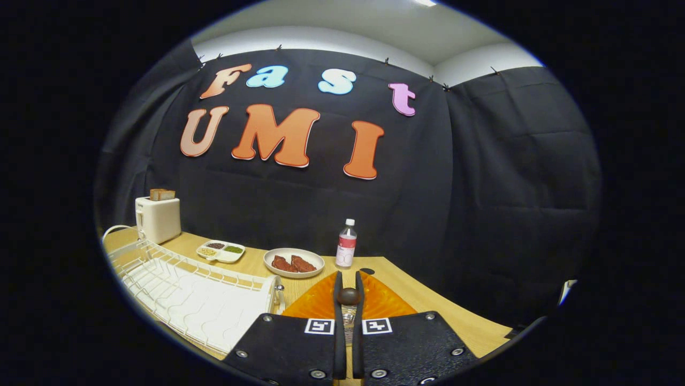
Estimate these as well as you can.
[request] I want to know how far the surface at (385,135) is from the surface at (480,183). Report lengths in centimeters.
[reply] Roughly 54.4 centimeters in a straight line.
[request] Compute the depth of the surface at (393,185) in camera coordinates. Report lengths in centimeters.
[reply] 77.4 centimeters or so.
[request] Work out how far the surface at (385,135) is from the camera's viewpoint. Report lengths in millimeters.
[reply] Looks like 759 millimeters.
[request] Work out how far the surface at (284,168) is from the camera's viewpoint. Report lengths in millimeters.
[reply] 654 millimeters, roughly.
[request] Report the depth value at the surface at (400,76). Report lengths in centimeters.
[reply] Estimated at 78.0 centimeters.
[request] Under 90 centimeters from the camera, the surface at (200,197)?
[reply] Yes
